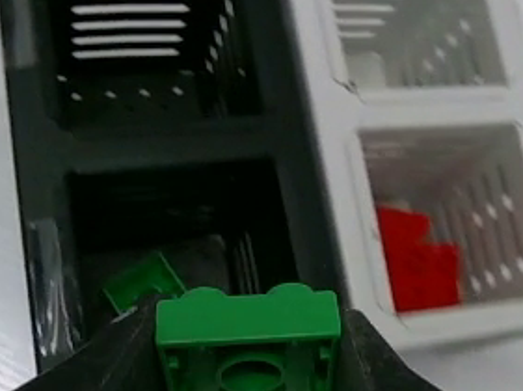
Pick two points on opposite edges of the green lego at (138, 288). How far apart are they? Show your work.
Physical size ~ 3.1 cm
Opposite edges: (112, 304), (172, 270)
Apparent size = sqrt((172 - 112)**2 + (304 - 270)**2) = 69 px
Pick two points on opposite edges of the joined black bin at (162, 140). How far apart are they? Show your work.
Physical size ~ 10.8 cm
Opposite edges: (14, 146), (306, 111)
Apparent size = sqrt((306 - 14)**2 + (146 - 111)**2) = 294 px
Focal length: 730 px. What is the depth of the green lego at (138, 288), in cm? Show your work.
Distance = focal length * physical size / apparent size = 730 * 3.1 / 69 = 32.8 cm
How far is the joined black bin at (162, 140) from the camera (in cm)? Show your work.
Distance = focal length * physical size / apparent size = 730 * 10.8 / 294 = 26.8 cm
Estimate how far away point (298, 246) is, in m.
0.265
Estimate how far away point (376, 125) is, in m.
0.288
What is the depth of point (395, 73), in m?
0.405
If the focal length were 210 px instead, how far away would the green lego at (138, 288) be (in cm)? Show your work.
Distance = focal length * physical size / apparent size = 210 * 3.1 / 69 = 9.4 cm
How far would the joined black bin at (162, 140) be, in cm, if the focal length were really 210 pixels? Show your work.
Distance = focal length * physical size / apparent size = 210 * 10.8 / 294 = 7.7 cm
